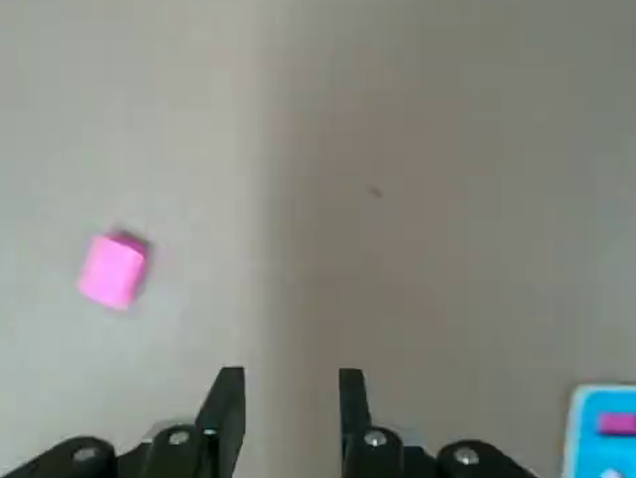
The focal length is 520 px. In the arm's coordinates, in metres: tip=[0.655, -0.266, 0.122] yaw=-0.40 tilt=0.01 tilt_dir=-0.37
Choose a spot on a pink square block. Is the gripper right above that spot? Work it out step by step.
Pink square block: pixel (117, 262)
Where the gripper would land: (305, 290)
Error right in the image ≈ -0.097 m
Error up in the image ≈ 0.019 m
Image right, in the arm's axes = (cos(yaw), sin(yaw)) = (cos(-0.40), sin(-0.40)) = (0.921, -0.389)
Image up, in the arm's axes = (-sin(yaw), cos(yaw)) = (0.389, 0.921)
Move = error right × image right + error up × image up = -0.097 × (0.921, -0.389) + 0.019 × (0.389, 0.921) = (-0.082, 0.055) m
New position = tip + move = (0.655, -0.266) + (-0.082, 0.055) = (0.573, -0.211) m
Distance to move = √((-0.082)² + 0.055²) = 0.099 m
Lined up (within 0.02 m)? 0.099 ≥ 0.02, so no
